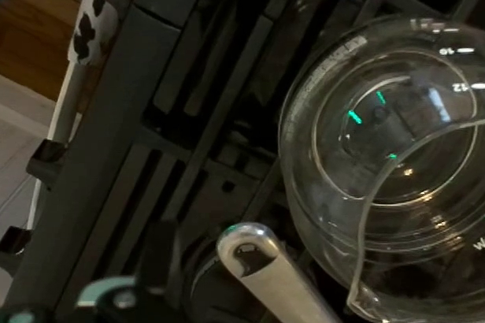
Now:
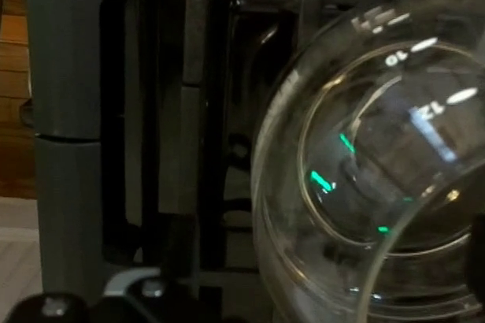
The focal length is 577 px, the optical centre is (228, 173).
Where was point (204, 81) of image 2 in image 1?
[277, 18]
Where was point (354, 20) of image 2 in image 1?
[412, 20]
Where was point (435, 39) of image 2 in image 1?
[471, 50]
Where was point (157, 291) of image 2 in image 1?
on the gripper
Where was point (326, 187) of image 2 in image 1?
[357, 121]
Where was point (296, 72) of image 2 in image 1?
[363, 38]
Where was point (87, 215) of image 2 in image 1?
[144, 81]
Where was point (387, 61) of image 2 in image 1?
[434, 53]
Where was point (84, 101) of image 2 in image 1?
out of view
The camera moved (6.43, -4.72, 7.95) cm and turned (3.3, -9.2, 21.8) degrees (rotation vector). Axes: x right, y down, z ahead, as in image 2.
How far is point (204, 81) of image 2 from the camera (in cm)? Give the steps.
In image 1: (277, 18)
Lens distortion: small
Without the rotation = (277, 18) rotated by (-3.3, 9.2, -21.8) degrees = (313, 25)
Parallax in x = 313 − 204 = 109 px
Pixels from centre = 313 − 228 = 85 px
Depth = (focal length × move right − pixels from centre × move ahead) / parallax = (577 × 6.43 − 85 × 7.95) / 109 = (3710.11 − 675.75) / 109 = 3034.36 / 109 = 27.8 cm
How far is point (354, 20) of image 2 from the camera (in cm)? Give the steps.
In image 1: (412, 20)
Lens distortion: small
Without the rotation = (412, 20) rotated by (-3.3, 9.2, -21.8) degrees = (445, -30)
Parallax in x = 445 − 354 = 91 px
Pixels from centre = 445 − 228 = 217 px
Depth = (focal length × move right − pixels from centre × move ahead) / parallax = (577 × 6.43 − 217 × 7.95) / 91 = (3710.11 − 1725.15) / 91 = 1984.96 / 91 = 21.8 cm
